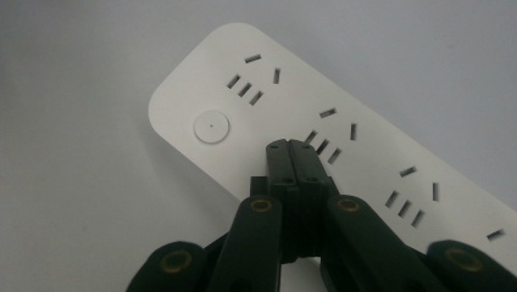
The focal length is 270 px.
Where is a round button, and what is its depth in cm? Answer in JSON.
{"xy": [211, 127], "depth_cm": 11.2}
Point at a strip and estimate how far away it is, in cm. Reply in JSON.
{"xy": [377, 146], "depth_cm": 11.5}
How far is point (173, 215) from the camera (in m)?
0.134
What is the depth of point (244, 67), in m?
0.121
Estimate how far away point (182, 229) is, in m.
0.133
